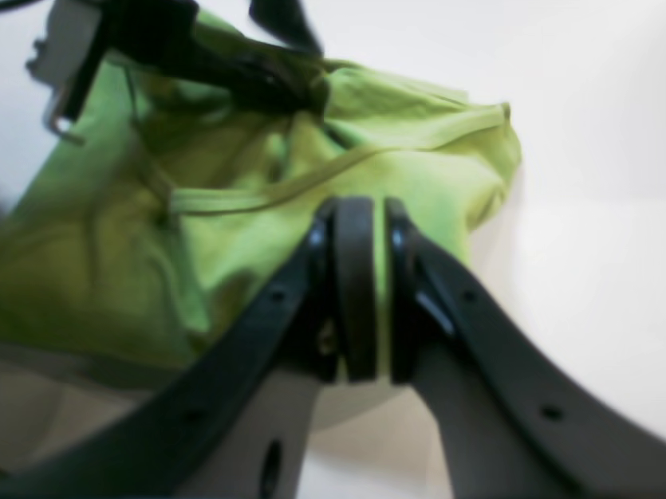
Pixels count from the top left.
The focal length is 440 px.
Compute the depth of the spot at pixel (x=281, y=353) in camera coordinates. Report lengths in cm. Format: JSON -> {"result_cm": 7.3}
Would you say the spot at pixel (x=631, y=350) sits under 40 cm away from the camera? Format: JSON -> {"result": true}
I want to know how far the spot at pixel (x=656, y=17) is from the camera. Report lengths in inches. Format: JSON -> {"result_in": 11.8}
